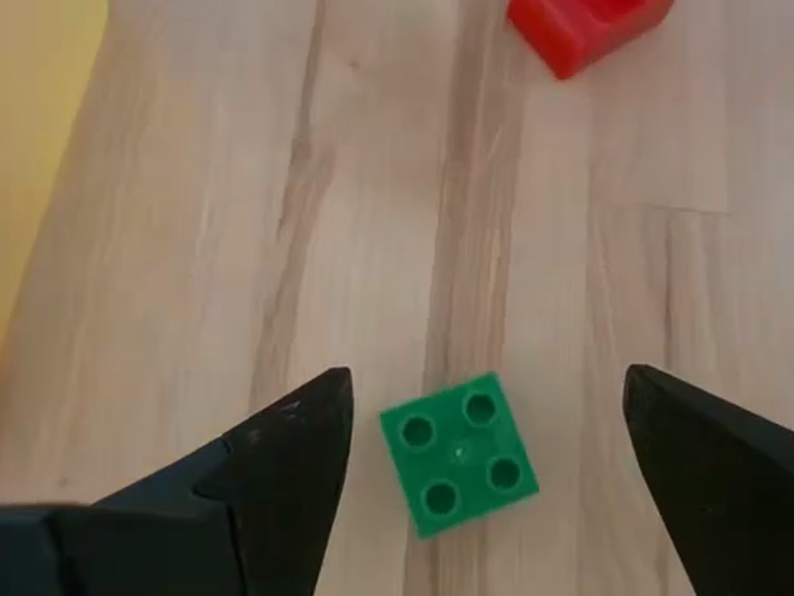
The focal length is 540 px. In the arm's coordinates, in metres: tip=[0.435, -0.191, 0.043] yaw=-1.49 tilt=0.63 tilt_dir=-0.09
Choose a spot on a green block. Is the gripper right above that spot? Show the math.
Green block: pixel (459, 454)
Where the gripper would land: (472, 404)
Offset right in the picture ~ -0.004 m
Offset up in the picture ~ -0.012 m
Picture right, in the arm's axes = (cos(yaw), sin(yaw)) = (cos(-1.49), sin(-1.49)) = (0.081, -0.997)
Picture up, in the arm's axes = (-sin(yaw), cos(yaw)) = (0.997, 0.081)
Move = offset right * picture right + offset up * picture up = -0.004 * (0.081, -0.997) + (-0.012) * (0.997, 0.081) = (-0.012, 0.003) m
New position = tip + move = (0.435, -0.191) + (-0.012, 0.003) = (0.423, -0.188) m
Distance to move = sqrt((-0.012)**2 + 0.003**2) = 0.012 m
Lined up (within 0.02 m)? 0.012 < 0.02, so yes
